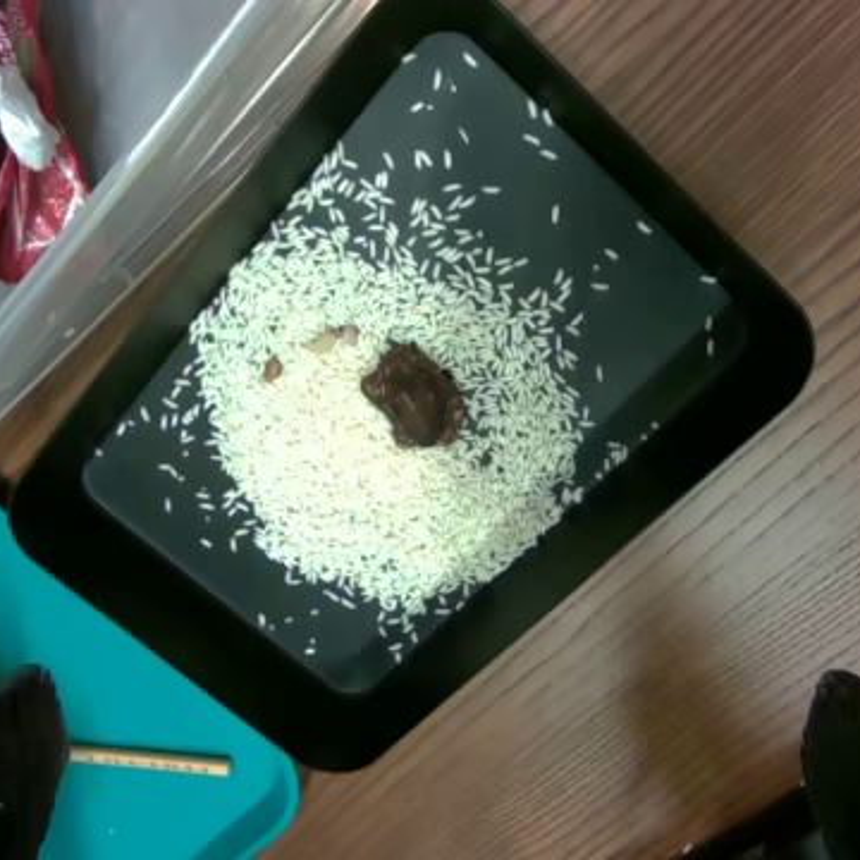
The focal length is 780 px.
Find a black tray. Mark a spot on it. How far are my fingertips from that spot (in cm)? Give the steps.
Where the fingertips would meet: pixel (428, 712), depth: about 9.5 cm
Black tray: pixel (333, 701), depth: about 36.6 cm
Ahead = object depth - fingertip depth = 36.6 - 9.5 = 27.1 cm
Right of the fingertips: about -4.6 cm
Down from the fingertips: about 9.5 cm
Total distance = sqrt(ahead^2 + right^2 + down^2) = sqrt(27.1^2 + (-4.6)^2 + 9.5^2) = 29.1 cm
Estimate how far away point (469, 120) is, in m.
0.279
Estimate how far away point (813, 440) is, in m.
0.310
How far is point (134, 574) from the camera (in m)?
0.345
